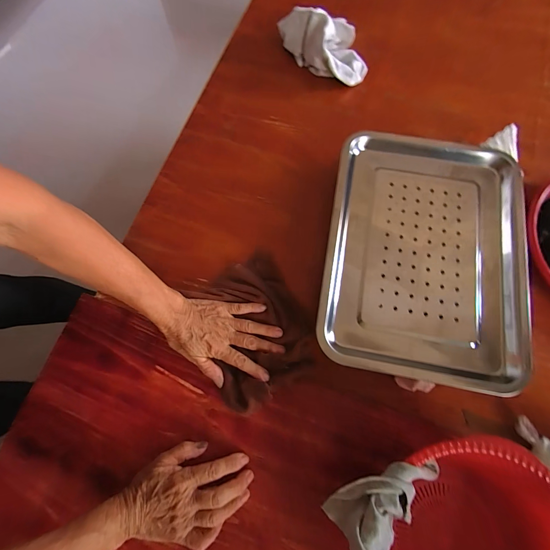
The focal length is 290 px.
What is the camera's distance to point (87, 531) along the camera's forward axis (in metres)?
0.293

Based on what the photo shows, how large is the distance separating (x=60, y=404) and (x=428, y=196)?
1.970 ft

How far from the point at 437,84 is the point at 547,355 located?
0.487 m

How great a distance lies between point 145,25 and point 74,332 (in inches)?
72.62

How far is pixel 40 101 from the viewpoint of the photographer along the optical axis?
5.582 ft

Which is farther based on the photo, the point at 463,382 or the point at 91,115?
the point at 91,115

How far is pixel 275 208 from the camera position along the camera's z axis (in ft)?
1.556

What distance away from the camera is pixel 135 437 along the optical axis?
386 millimetres

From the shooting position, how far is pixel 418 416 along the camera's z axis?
1.264 ft

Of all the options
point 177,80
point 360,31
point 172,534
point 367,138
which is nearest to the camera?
point 172,534

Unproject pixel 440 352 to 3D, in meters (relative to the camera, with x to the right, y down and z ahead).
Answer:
(0.210, 0.098, 0.373)

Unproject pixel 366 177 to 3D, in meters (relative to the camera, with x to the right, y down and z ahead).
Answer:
(0.140, -0.149, 0.449)

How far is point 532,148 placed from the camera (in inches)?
19.69

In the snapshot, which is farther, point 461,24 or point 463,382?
point 461,24

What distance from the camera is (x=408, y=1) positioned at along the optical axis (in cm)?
60.6

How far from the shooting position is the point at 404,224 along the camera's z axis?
1.396 feet

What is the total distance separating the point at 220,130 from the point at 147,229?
0.219 meters

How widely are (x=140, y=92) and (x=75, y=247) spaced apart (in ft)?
6.293

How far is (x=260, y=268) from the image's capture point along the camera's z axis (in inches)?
17.20

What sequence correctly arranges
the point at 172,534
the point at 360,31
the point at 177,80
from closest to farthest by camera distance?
the point at 172,534 < the point at 360,31 < the point at 177,80

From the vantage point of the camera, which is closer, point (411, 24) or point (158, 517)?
point (158, 517)

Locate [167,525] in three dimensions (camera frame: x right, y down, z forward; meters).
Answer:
(-0.121, 0.281, 0.330)

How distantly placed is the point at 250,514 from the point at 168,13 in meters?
2.049
